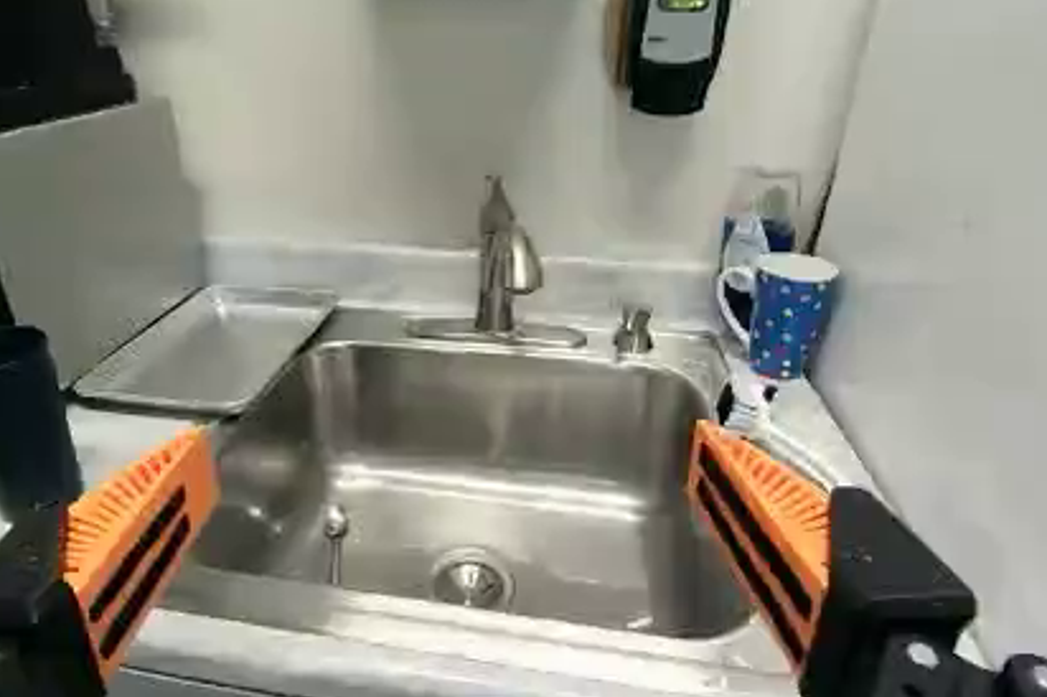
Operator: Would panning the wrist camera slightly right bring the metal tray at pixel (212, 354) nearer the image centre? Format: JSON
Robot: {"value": "no"}
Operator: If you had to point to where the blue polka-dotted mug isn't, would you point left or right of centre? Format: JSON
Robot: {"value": "left"}
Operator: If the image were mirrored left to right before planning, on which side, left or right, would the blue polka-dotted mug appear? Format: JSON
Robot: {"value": "left"}
